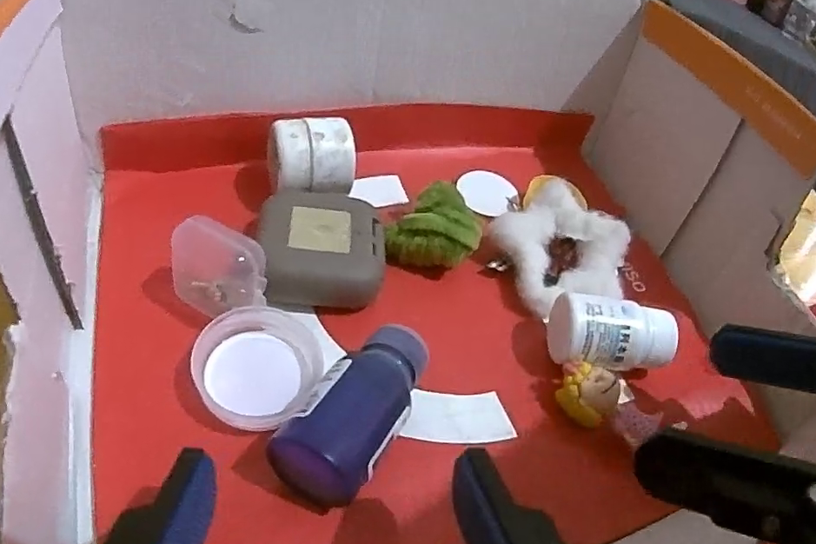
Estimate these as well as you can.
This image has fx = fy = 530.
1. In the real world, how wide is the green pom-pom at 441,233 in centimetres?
3.4 centimetres.
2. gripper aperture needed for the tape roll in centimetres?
3.4 centimetres.
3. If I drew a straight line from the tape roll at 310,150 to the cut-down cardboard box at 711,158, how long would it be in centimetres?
18.4 centimetres.
